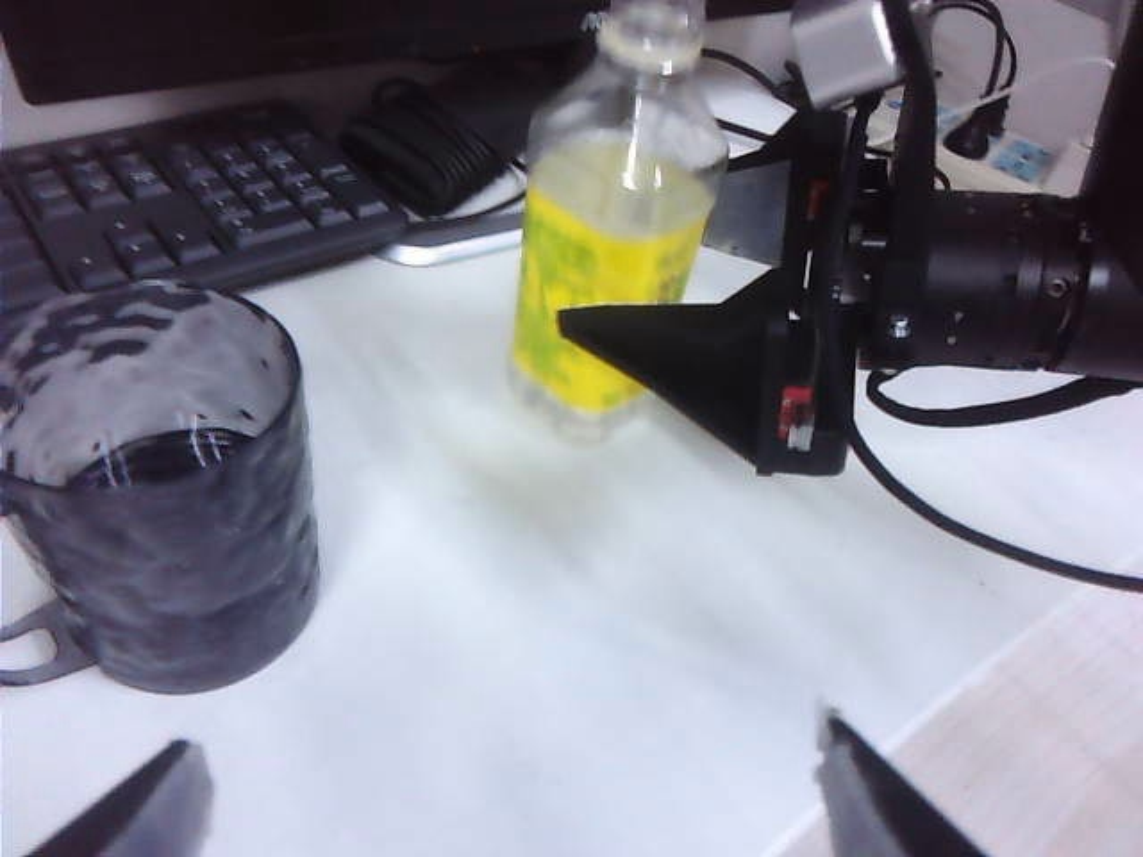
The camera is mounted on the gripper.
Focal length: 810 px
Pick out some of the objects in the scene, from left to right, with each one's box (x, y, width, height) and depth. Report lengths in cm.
black keyboard: [0, 104, 407, 208]; 37.8 cm
black monitor: [0, 0, 789, 104]; 30.5 cm
dark gray mug: [0, 284, 318, 409]; 25.8 cm
coiled black cable: [339, 79, 170, 137]; 43.0 cm

